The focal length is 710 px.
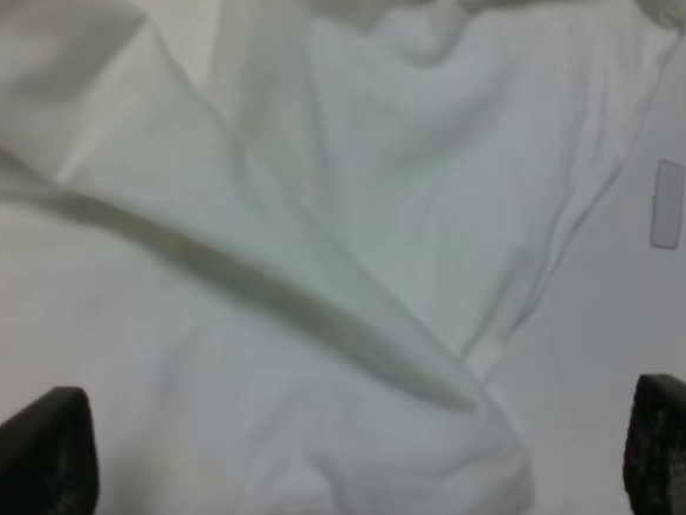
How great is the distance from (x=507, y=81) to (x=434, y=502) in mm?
146

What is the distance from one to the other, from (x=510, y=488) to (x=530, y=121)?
130mm

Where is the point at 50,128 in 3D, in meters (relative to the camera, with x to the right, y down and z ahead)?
(-0.071, -0.031, 0.174)

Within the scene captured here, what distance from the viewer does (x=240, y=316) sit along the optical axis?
0.212m

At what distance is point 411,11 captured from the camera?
231 mm

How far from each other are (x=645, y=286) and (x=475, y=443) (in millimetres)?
87

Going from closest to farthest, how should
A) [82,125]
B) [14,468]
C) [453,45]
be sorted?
[14,468]
[82,125]
[453,45]

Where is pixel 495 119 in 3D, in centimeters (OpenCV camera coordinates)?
(5.2, -4.7, 24.5)

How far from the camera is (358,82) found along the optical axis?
0.229 meters

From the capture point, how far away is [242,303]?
0.696ft

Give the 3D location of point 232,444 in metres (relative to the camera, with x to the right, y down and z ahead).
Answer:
(-0.032, 0.055, 0.210)

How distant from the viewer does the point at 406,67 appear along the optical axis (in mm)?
233

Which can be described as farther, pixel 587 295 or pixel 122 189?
pixel 587 295

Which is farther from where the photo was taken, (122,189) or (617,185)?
(617,185)

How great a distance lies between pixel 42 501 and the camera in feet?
0.352

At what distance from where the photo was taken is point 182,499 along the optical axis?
8.13 inches

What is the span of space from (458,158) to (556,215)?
4.3cm

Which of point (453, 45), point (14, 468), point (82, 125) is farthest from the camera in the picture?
point (453, 45)

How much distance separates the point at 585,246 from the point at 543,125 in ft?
0.152

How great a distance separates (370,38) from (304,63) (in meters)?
0.023

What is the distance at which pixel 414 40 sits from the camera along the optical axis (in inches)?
9.18

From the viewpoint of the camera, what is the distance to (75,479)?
0.118 meters

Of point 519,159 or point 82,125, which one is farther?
point 519,159
